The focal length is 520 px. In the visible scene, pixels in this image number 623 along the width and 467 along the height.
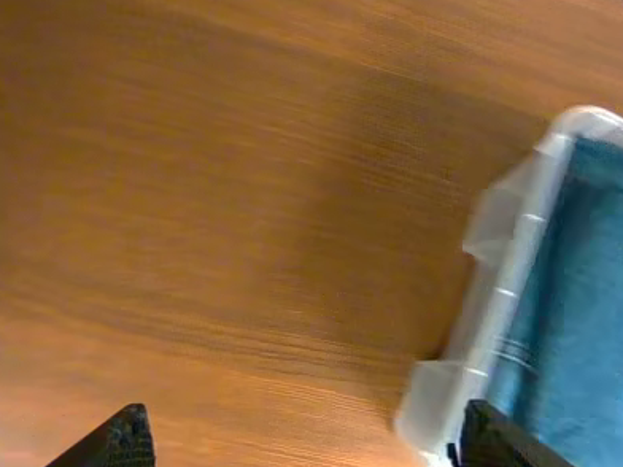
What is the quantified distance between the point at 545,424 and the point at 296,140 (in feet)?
0.943

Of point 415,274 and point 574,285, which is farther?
point 415,274

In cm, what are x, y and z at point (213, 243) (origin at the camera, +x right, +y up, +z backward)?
(-7.9, -0.9, -42.0)

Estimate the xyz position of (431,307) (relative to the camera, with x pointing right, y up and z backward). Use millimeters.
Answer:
(102, -63, -437)

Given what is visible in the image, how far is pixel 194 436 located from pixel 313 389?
3.91 inches

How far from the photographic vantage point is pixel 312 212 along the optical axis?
0.435m

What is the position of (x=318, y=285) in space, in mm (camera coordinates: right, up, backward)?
(6, -43, -427)

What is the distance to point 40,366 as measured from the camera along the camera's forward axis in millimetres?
388

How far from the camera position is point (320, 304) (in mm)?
425

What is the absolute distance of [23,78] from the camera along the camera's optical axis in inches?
16.47

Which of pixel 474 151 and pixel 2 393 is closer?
pixel 2 393

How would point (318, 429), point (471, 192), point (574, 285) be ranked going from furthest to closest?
point (471, 192) > point (318, 429) > point (574, 285)

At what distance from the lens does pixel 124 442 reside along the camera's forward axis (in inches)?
3.18

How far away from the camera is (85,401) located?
15.30 inches

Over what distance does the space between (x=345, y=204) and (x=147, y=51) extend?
0.210m

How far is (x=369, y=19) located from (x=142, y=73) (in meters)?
0.205

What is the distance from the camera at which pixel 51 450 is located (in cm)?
38.0

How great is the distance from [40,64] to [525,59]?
0.426 m

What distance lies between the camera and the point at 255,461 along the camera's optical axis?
399 millimetres

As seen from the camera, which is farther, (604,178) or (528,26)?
(528,26)

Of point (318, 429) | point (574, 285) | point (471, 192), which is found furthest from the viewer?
point (471, 192)

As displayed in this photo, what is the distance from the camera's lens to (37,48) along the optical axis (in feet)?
1.390

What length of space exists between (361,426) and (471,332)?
122mm
